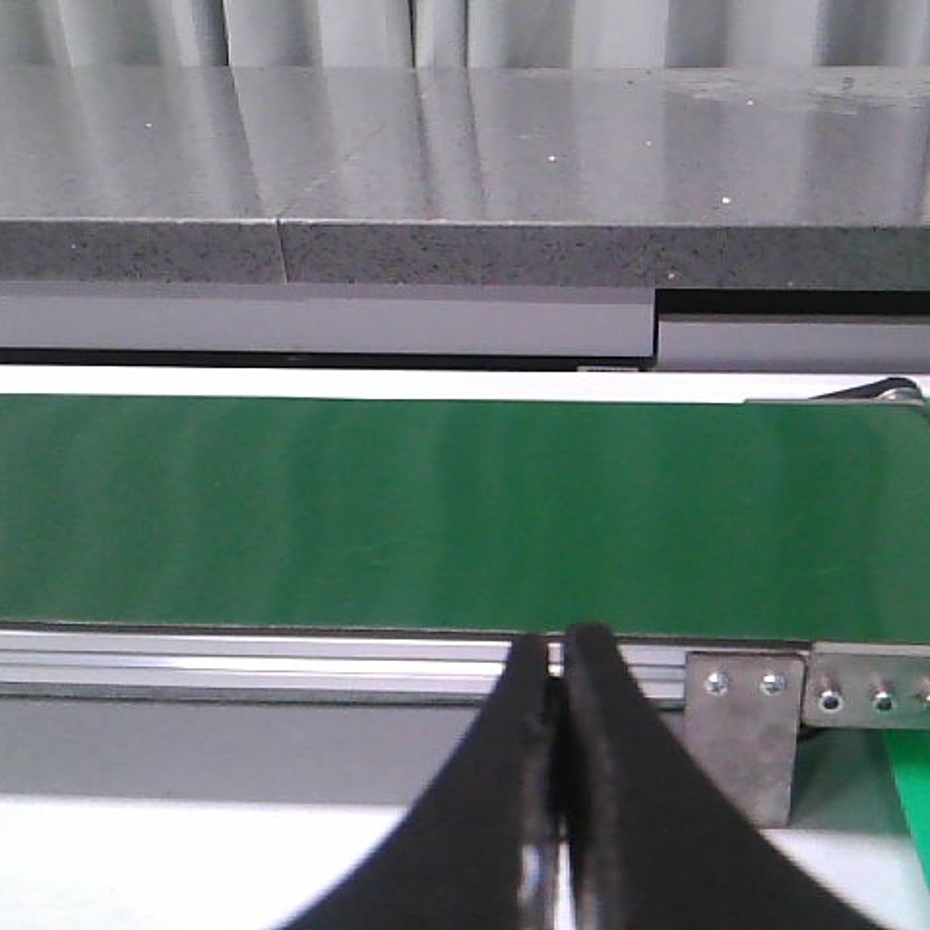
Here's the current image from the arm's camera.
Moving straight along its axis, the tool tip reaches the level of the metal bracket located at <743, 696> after 136mm.
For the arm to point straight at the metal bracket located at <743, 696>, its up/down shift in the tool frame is 95mm down.
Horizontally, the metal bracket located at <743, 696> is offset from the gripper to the right.
